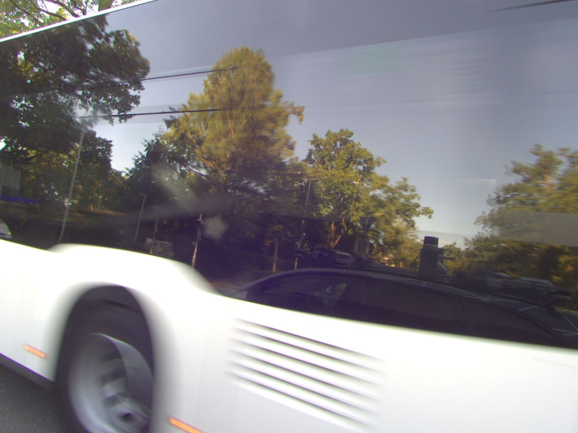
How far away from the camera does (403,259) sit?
1463 mm

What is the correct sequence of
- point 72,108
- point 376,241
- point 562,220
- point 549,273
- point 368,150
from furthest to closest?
1. point 72,108
2. point 368,150
3. point 376,241
4. point 562,220
5. point 549,273

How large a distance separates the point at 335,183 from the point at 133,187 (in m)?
3.47

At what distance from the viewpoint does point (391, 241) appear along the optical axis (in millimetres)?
1481

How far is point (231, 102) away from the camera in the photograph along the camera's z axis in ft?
6.26

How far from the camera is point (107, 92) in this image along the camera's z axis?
2461mm

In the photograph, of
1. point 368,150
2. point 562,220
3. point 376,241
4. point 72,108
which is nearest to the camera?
point 562,220

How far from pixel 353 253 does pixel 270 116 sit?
0.73 meters

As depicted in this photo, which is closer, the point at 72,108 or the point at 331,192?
the point at 331,192

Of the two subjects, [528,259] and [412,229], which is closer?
[528,259]

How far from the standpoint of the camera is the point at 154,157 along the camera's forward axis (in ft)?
17.5

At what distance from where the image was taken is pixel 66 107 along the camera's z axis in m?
4.56

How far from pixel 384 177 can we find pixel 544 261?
23.0 inches

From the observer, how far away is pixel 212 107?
6.77 feet

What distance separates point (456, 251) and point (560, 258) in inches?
11.7

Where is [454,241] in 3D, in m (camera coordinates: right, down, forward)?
(0.64, 0.09, 1.55)

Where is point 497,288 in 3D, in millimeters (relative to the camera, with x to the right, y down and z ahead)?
(702, 237, 1343)

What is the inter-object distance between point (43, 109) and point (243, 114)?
344 centimetres

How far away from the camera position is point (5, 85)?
3091 mm

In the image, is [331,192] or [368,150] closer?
[331,192]

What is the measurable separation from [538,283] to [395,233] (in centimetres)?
46

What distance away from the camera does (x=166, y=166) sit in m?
5.42

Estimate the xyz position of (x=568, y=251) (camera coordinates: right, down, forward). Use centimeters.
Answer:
(87, 11, 127)
